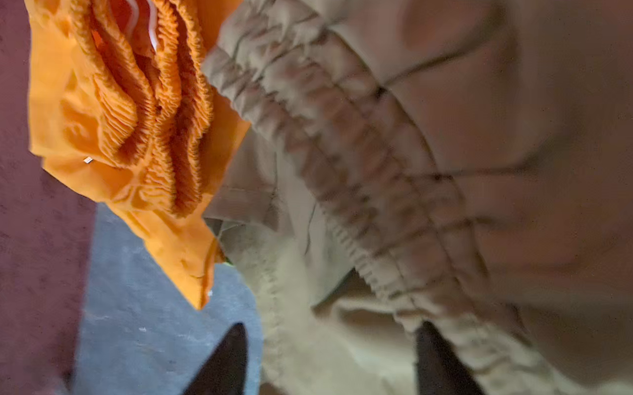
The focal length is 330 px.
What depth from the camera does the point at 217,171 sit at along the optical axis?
23.4cm

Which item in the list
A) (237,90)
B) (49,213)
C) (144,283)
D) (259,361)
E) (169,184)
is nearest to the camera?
(237,90)

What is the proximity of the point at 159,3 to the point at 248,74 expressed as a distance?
0.306ft

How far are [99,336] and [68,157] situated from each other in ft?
0.858

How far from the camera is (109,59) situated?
8.10 inches

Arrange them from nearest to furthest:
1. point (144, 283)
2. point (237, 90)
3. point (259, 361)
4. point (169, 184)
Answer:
point (237, 90), point (169, 184), point (259, 361), point (144, 283)

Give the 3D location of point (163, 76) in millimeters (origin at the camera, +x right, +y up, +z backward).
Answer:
(-94, 70, -202)

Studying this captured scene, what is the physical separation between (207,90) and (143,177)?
0.281 feet

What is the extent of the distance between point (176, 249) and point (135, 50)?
0.133 meters

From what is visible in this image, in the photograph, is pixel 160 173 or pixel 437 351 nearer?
pixel 437 351

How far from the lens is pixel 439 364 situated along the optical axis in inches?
3.33

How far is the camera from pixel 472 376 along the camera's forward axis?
7.8 centimetres

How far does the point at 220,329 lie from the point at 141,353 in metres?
0.152

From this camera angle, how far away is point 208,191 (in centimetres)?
23.6

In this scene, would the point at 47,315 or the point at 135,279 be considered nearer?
the point at 135,279

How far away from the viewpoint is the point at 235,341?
100mm

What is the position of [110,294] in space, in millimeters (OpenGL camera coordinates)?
(-254, -109, -438)

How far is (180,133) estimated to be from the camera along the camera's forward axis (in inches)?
8.70

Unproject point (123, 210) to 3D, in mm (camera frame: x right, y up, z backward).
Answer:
(-156, -8, -279)

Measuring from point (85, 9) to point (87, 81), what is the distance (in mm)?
50

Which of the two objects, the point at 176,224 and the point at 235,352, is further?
the point at 176,224

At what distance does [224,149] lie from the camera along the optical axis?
9.07 inches

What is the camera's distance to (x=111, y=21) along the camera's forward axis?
0.625ft
